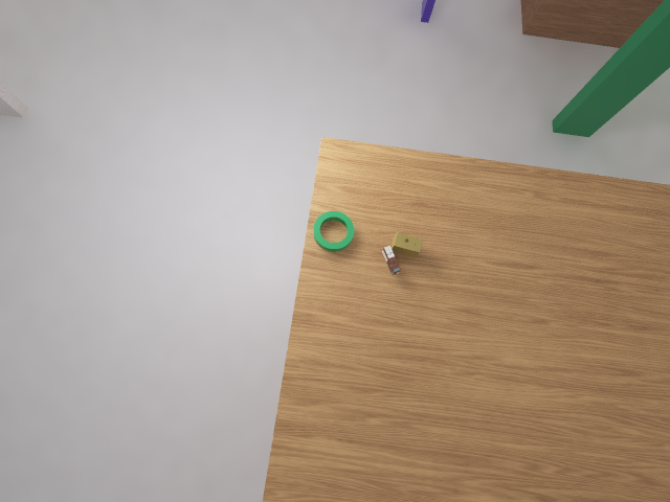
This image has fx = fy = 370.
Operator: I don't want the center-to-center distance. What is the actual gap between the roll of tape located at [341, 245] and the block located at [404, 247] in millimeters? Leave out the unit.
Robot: 109
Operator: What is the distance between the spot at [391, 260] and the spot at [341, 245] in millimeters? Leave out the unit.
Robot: 137
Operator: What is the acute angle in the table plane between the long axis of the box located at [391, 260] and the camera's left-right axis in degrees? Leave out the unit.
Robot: 70
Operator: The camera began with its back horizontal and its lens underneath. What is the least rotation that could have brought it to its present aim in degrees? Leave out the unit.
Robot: 19
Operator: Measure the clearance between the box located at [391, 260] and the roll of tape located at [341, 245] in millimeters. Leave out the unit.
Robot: 88
